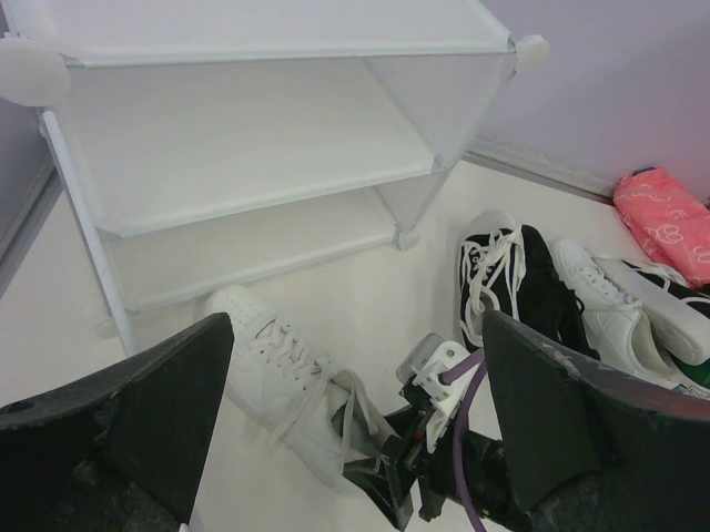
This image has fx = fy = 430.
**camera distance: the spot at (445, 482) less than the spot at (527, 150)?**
Yes

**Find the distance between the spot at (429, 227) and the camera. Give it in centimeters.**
69.7

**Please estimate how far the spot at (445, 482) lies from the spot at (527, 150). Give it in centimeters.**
70.5

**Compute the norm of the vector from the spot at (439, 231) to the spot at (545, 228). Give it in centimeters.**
22.6

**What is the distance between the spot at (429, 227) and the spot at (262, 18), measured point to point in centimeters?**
44.3

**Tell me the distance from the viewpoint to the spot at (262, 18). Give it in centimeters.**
31.0

